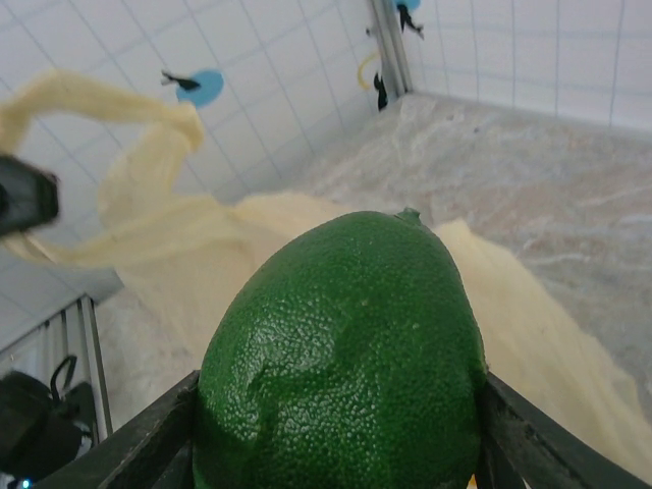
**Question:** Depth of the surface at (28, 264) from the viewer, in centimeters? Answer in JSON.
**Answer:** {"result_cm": 62.5}

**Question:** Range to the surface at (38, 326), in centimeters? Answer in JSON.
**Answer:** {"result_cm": 67.0}

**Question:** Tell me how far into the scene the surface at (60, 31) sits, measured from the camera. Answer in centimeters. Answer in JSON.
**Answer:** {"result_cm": 53.2}

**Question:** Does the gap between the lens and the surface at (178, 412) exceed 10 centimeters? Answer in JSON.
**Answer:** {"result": false}

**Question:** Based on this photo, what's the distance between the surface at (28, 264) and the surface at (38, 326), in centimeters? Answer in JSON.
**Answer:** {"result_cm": 11.8}

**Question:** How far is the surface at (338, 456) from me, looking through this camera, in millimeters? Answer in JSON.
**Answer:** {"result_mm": 65}

